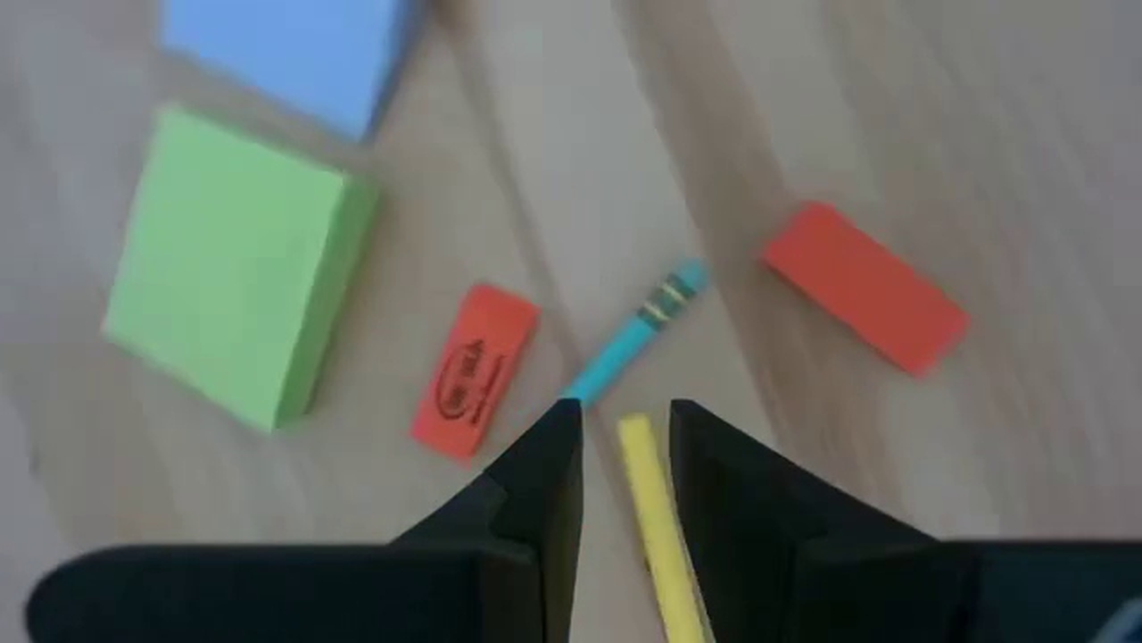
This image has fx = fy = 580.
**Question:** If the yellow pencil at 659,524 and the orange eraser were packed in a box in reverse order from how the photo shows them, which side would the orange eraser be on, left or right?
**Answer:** Right

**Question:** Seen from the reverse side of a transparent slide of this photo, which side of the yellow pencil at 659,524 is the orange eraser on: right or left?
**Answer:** Right

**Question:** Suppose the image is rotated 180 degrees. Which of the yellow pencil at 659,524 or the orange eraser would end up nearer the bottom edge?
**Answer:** The orange eraser

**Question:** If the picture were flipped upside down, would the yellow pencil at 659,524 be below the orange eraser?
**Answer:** No

